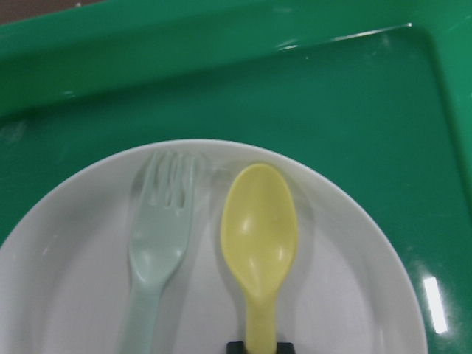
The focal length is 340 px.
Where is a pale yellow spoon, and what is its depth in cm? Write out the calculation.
Position in the image: (259, 235)
Opposite edges: (224, 258), (294, 258)
Apparent size = 294 − 224 = 70 px
Actual size ≈ 3.0 cm
Depth = focal length × actual size ÷ apparent size = 340 × 3.0 ÷ 70 = 14.6 cm
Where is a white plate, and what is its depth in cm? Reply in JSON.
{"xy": [73, 259], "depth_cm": 15.2}
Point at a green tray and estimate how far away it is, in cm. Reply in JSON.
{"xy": [332, 96], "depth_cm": 16.3}
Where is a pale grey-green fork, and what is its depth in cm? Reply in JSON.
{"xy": [158, 243], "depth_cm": 14.7}
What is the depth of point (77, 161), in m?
0.160
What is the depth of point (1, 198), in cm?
15.9
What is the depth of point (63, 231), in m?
0.148
